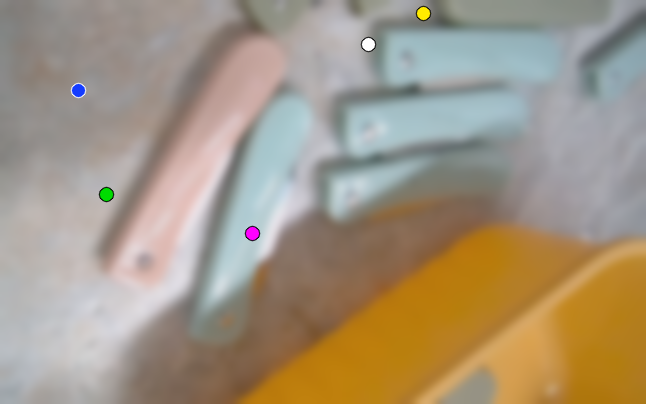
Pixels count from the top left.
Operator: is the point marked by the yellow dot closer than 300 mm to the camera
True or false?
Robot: true
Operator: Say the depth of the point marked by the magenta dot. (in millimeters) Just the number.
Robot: 174
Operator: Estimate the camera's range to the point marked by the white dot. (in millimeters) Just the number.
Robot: 191
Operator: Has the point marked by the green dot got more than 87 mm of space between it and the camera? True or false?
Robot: true
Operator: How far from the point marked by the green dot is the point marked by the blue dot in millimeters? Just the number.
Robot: 35
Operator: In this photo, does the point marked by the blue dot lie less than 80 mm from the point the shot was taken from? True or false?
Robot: false
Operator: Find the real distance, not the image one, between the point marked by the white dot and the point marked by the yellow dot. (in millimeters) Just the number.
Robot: 29
